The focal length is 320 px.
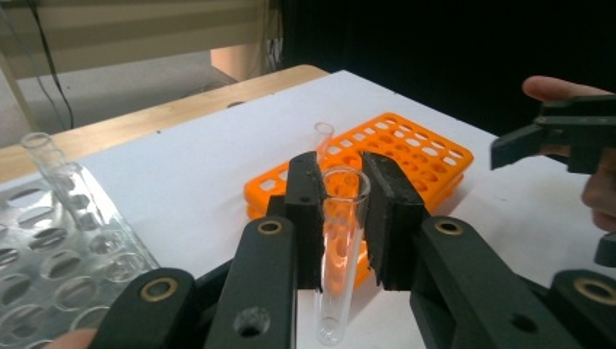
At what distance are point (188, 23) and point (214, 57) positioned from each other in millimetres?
742

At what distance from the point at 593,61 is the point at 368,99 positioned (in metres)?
0.719

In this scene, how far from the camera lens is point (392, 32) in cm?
122.9

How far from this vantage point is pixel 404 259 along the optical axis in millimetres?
82

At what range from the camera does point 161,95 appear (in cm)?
192.6

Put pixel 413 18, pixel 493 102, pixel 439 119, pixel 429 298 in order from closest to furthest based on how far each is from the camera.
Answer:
pixel 429 298 < pixel 439 119 < pixel 493 102 < pixel 413 18

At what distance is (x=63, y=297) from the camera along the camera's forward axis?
15.7 cm

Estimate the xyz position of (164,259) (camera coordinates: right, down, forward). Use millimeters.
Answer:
(-119, 72, 264)

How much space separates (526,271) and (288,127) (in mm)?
325

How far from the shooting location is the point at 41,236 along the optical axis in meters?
0.184

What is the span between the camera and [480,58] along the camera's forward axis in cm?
102.1

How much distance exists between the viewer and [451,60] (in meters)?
1.093

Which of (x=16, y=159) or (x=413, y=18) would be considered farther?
(x=413, y=18)

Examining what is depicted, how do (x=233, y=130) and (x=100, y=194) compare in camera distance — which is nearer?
(x=100, y=194)

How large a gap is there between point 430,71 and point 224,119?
96.5 cm

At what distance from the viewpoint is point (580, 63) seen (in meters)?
0.843

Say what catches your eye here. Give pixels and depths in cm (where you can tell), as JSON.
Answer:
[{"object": "metal rack", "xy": [58, 247], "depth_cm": 17.9}, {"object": "clear test tube", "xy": [342, 218]}, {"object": "orange rack", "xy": [423, 154], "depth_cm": 34.7}]

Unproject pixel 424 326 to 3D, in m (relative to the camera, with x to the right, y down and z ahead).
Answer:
(0.028, 0.035, 0.073)
